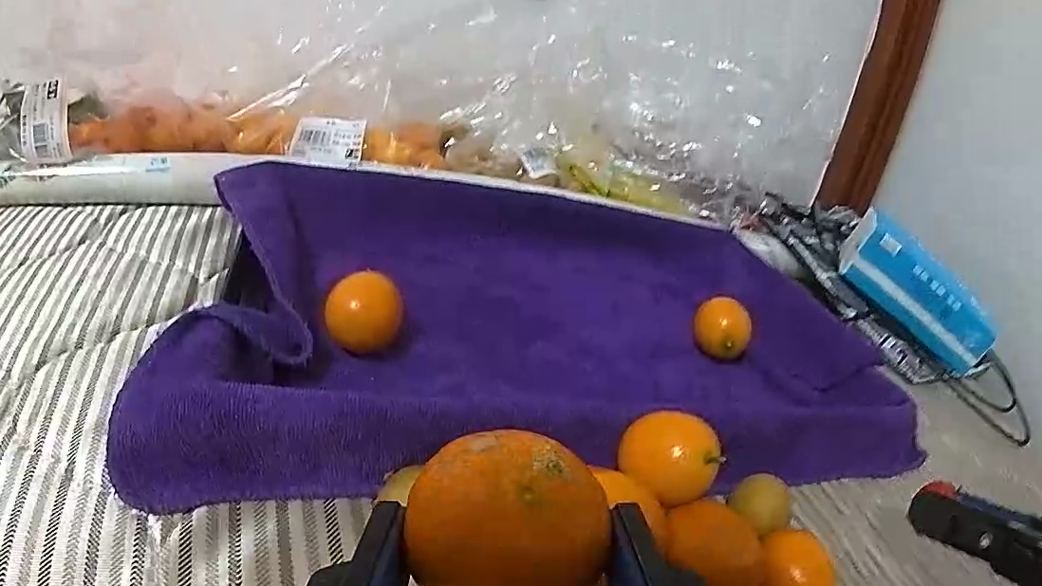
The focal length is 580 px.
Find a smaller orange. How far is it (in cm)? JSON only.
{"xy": [724, 329], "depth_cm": 29.7}
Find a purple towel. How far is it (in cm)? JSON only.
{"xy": [550, 312], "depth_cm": 30.6}
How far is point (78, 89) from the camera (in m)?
0.294
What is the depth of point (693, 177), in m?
0.434
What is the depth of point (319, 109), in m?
0.394
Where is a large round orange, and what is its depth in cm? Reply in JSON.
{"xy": [508, 517], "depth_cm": 10.3}
